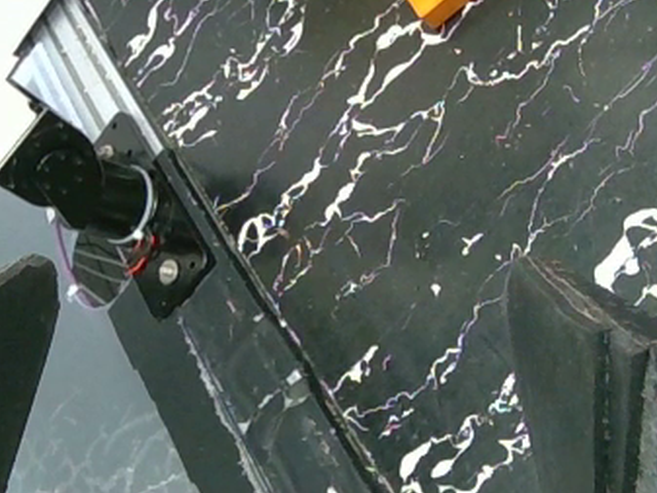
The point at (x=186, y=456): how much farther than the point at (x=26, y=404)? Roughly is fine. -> Close to 42 centimetres.
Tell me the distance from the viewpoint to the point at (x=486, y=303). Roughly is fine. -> I'd say 44 centimetres.
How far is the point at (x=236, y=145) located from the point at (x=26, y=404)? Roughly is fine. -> Roughly 46 centimetres in a straight line.
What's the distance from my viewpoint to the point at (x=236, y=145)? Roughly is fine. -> It's 58 centimetres away.
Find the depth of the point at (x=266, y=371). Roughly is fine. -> Roughly 53 centimetres.
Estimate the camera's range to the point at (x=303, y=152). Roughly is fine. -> Looks like 54 centimetres.
